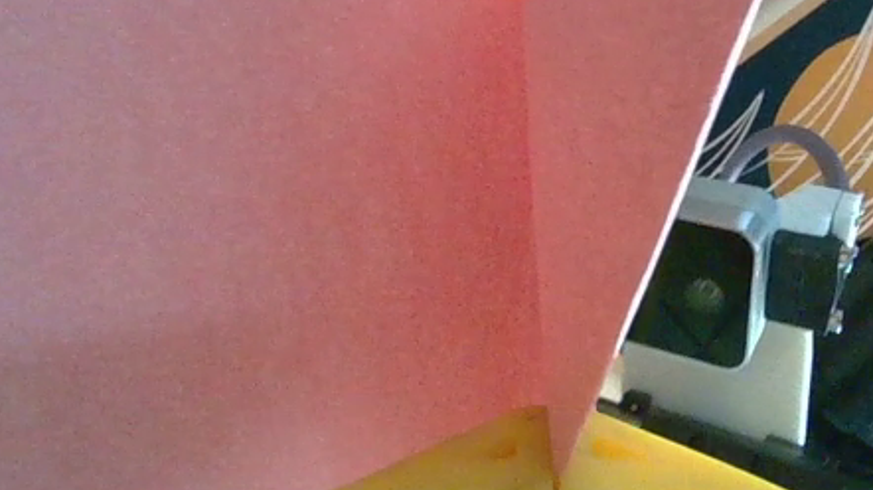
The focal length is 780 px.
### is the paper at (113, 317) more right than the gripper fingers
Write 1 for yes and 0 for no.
0

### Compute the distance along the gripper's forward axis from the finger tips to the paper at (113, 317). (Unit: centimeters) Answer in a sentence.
Along the gripper's pointing direction, the paper at (113, 317) lies ahead of the fingertips by 3.1 centimeters.

